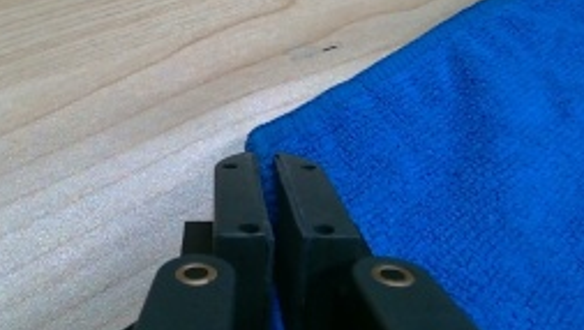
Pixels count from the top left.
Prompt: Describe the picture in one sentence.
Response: A black two-finger gripper is at the corner of a blue textured cloth lying on a light wood-grain surface.

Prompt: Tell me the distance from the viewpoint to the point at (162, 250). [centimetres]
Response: 10.6 cm

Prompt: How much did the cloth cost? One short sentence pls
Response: I can't tell the price from the photo.

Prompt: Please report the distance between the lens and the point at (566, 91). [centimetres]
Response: 18.1 cm

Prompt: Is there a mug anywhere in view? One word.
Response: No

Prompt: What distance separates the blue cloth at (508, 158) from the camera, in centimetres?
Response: 15.7 cm

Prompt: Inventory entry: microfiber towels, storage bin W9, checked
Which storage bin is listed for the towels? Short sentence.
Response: The towels are listed in storage bin W9.

